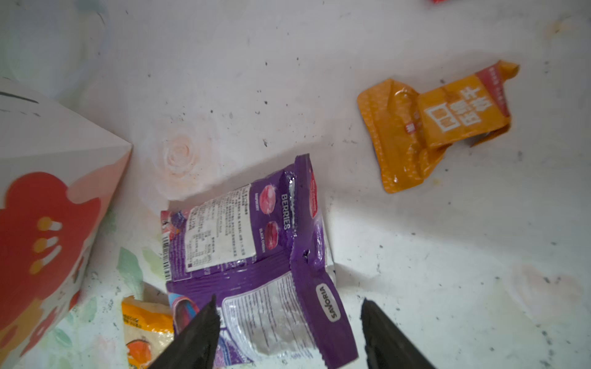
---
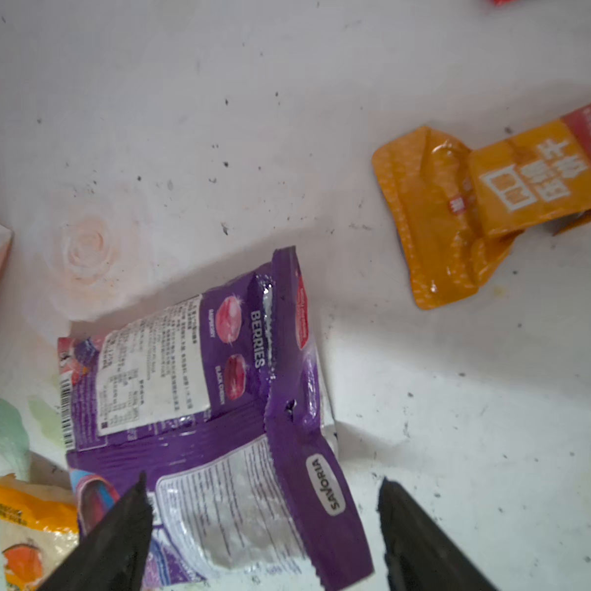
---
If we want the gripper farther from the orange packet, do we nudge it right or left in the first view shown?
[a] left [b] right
[a]
